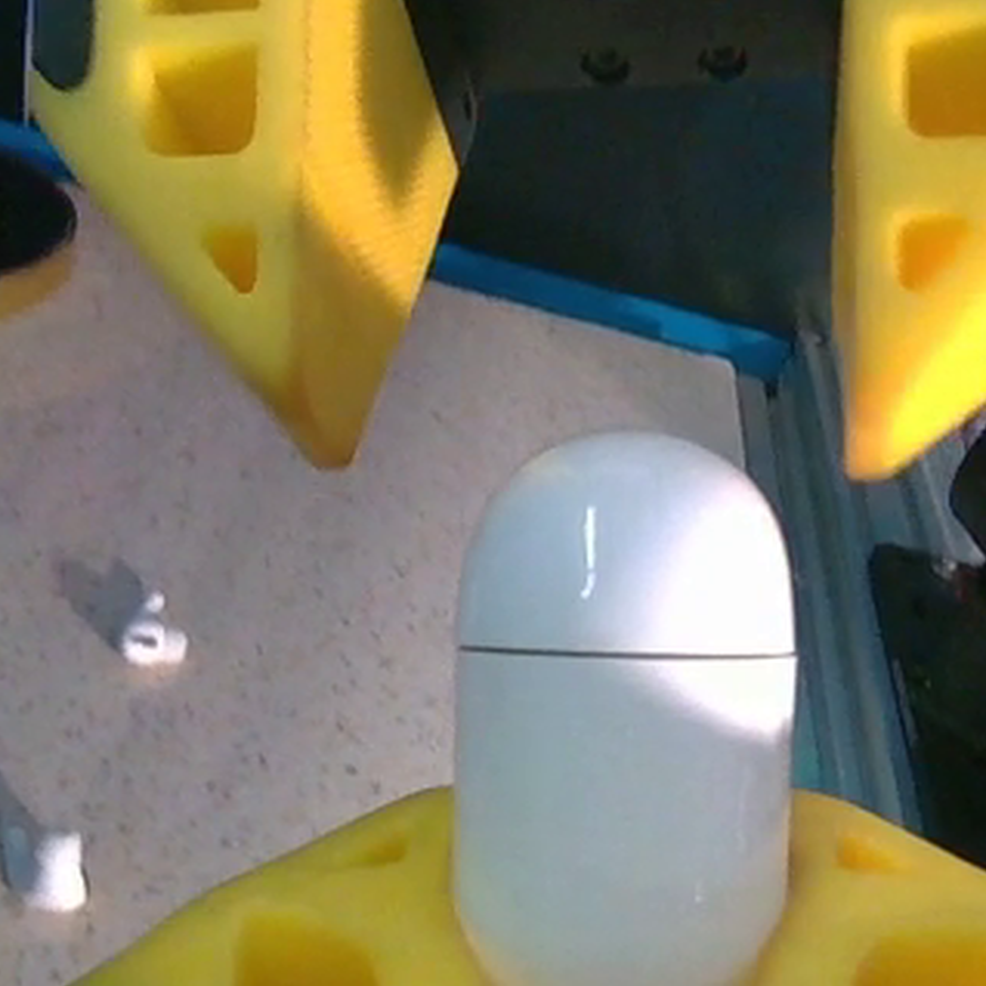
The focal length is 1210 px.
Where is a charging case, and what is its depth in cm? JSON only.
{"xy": [625, 749], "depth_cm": 6.6}
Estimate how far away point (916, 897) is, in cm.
7.3
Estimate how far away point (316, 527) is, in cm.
48.2
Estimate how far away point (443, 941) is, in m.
0.069
